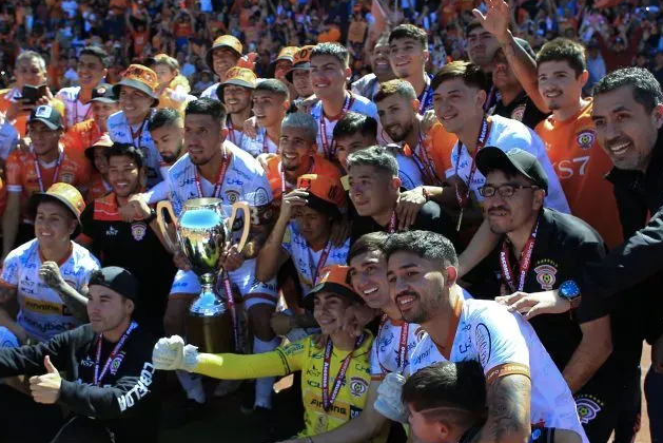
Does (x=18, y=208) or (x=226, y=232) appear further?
(x=18, y=208)

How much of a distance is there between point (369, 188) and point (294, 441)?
4.75 feet

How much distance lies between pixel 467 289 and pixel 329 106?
2013mm

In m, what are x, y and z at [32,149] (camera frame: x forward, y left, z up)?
(6.59, 2.38, 0.58)

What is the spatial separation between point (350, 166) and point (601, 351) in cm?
171

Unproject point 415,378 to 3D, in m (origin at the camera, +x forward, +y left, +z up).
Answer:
(3.10, -0.31, -0.58)

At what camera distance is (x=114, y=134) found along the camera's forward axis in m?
6.74

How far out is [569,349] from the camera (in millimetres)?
3781

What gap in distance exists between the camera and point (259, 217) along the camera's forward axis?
560 cm

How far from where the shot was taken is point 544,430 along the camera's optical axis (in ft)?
10.2

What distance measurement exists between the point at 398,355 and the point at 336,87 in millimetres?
2548

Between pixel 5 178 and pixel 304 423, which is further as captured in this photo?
pixel 5 178

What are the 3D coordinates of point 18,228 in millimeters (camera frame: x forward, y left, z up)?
(6655, 2530, -53)

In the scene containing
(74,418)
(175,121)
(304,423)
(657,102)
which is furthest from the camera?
(175,121)

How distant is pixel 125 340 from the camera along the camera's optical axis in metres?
4.57

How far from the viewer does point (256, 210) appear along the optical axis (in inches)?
220

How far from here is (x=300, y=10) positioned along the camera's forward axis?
17.9 metres

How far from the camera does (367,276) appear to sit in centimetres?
401

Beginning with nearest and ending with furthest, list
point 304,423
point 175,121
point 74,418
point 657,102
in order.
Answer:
point 657,102 < point 74,418 < point 304,423 < point 175,121

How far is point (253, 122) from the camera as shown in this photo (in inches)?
269

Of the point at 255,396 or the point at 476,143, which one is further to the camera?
the point at 255,396

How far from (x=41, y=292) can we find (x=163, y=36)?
554 inches

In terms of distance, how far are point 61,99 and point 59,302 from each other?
345 centimetres
